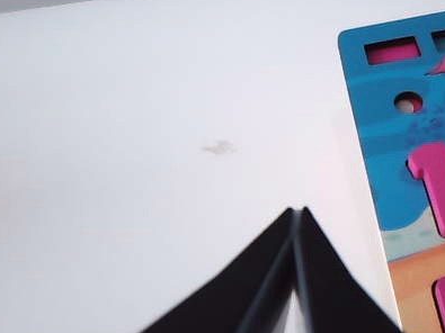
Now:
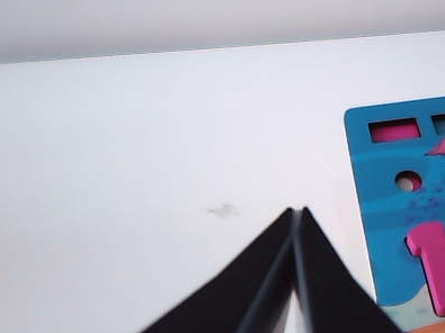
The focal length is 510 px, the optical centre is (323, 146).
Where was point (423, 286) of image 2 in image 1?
[426, 208]
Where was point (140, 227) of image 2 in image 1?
[134, 169]
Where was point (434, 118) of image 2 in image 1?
[434, 35]
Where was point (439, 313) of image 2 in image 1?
[444, 234]
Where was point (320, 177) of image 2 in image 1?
[318, 109]
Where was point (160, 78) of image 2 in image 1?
[148, 18]
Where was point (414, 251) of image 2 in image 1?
[415, 173]
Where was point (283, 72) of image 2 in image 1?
[276, 5]
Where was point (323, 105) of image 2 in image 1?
[319, 36]
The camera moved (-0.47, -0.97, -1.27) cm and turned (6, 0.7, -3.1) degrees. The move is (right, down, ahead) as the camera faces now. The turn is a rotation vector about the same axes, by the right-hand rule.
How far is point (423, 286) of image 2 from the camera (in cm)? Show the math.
Same point in image 1: (426, 208)
Lens distortion: small
Corrected for the turn = (426, 208) rotated by (-6, -0.7, 3.1) degrees = (416, 268)
Disparity in y = 268 - 286 = -18 px
Pixels from centre = 268 - 146 = 122 px
Depth = (focal length * move down - pixels from centre * move ahead) / disparity = (510 * (-0.97) - 122 * (-1.27)) / (-18) = (-494.7 - (-154.94)) / (-18) = -339.76 / (-18) = 18.9 cm
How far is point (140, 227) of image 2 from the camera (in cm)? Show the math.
Same point in image 1: (134, 169)
Lens distortion: small
Corrected for the turn = (134, 169) rotated by (-6, -0.7, 3.1) degrees = (123, 213)
Disparity in x = 123 - 140 = -17 px
Pixels from centre = 123 - 323 = -200 px
Depth = (focal length * move right - pixels from centre * move ahead) / disparity = (510 * (-0.47) - (-200) * (-1.27)) / (-17) = (-239.7 - 254) / (-17) = -493.7 / (-17) = 29.0 cm
